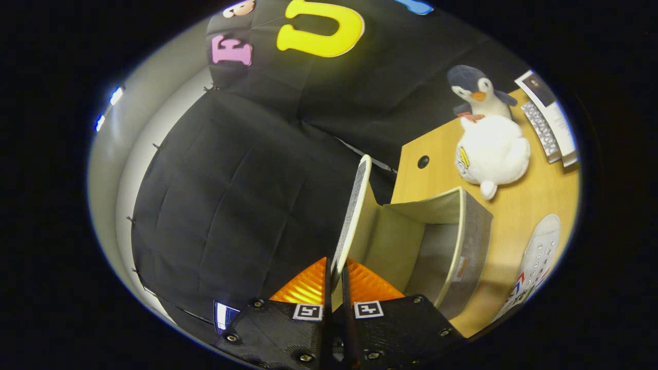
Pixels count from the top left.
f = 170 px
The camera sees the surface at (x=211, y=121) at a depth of 774 mm.
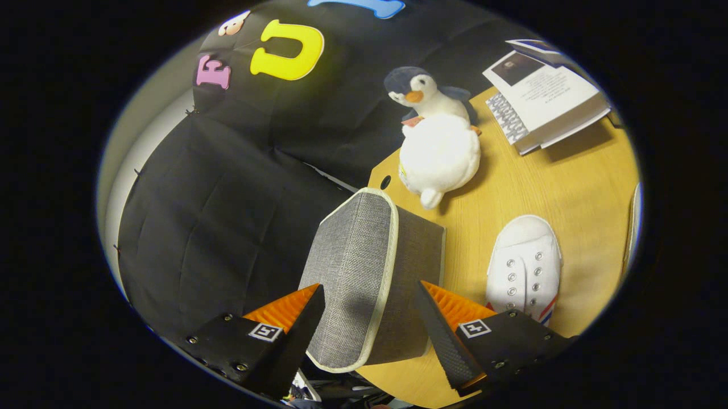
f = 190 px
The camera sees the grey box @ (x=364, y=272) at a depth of 184 mm.
